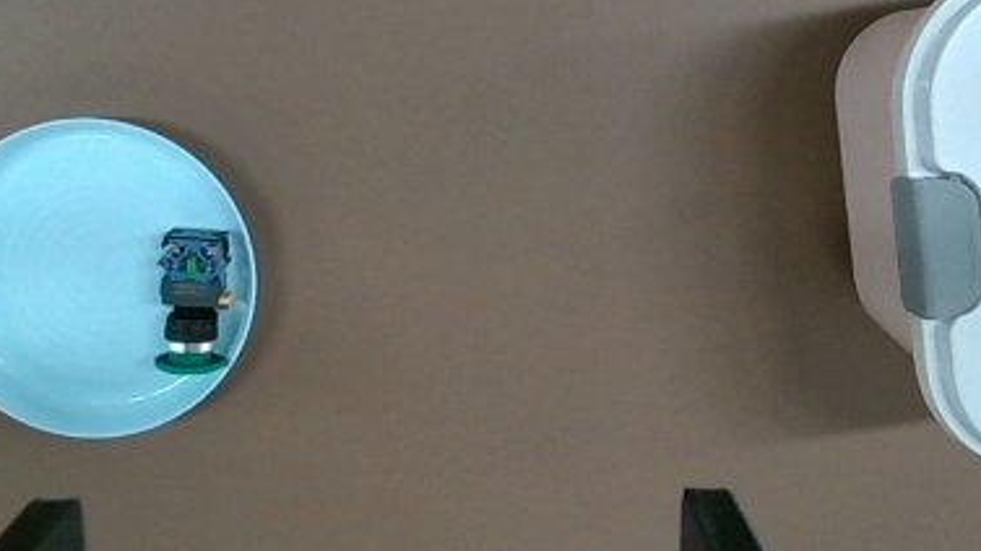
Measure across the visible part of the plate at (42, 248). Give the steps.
True span ≈ 18.5 cm
Opposite edges: (91, 118), (91, 435)
Span in the image = 435 − 118 = 317 px
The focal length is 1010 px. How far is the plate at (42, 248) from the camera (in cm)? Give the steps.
Depth = focal length × true span / span in the image = 1010 × 18.5 / 317 = 58.9 cm
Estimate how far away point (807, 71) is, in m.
0.592
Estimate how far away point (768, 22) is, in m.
0.587
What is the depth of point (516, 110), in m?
0.587
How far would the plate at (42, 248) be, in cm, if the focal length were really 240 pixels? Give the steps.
Depth = focal length × true span / span in the image = 240 × 18.5 / 317 = 14.0 cm
